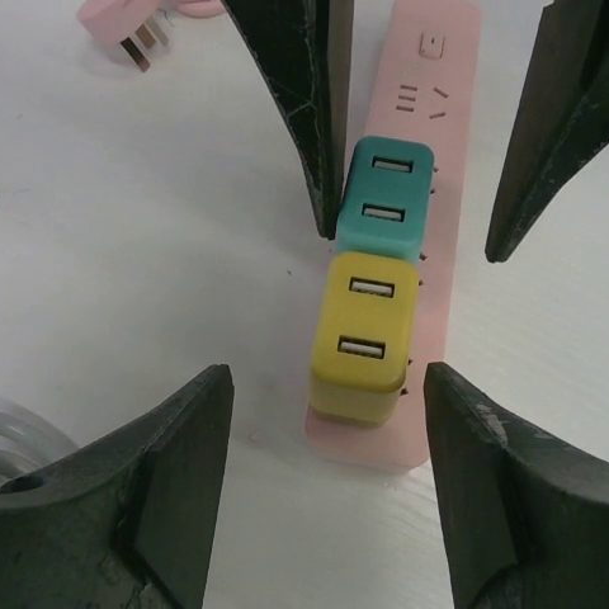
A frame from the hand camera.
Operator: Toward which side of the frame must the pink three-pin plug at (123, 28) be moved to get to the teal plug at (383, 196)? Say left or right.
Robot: right
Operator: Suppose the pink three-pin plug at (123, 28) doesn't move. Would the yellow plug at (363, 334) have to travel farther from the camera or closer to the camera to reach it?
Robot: farther
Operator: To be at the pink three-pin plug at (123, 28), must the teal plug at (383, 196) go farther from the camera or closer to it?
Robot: farther
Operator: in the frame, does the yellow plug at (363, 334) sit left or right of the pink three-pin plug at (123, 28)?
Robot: right
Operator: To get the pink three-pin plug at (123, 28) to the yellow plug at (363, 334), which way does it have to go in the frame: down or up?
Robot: down
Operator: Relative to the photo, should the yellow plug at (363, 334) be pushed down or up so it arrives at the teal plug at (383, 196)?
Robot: up
